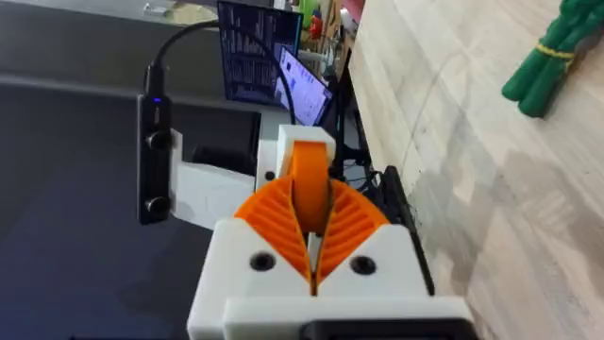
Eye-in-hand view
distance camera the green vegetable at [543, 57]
Approximately 21.2 centimeters
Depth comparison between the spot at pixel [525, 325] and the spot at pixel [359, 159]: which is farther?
The spot at pixel [359, 159]
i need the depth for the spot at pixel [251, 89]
Approximately 130.3 centimeters
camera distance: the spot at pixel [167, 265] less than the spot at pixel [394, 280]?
No
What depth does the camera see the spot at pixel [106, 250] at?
Approximately 161.8 centimeters
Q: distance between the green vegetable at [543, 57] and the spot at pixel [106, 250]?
Approximately 183.5 centimeters
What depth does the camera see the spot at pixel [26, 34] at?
Approximately 181.3 centimeters
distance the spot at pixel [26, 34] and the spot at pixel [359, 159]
Approximately 197.9 centimeters
